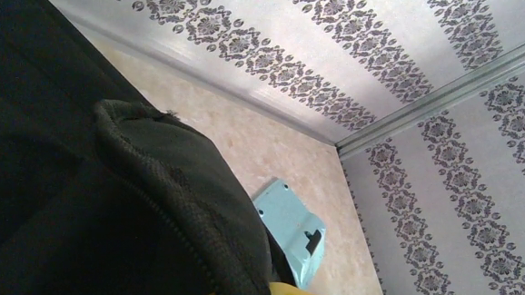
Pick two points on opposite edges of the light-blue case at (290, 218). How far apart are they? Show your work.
Physical span ≈ 14.8 cm
Opposite edges: (271, 181), (317, 268)
Span in the image = √((317 - 271)² + (268 - 181)²) = 98 px
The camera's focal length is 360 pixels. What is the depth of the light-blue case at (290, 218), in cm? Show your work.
Depth = focal length · physical span / span in the image = 360 · 14.8 / 98 = 54.4 cm
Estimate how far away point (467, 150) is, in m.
0.731
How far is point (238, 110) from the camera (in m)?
0.581
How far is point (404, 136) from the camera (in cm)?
82.2
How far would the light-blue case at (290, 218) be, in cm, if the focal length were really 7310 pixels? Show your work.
Depth = focal length · physical span / span in the image = 7310 · 14.8 / 98 = 1104.0 cm
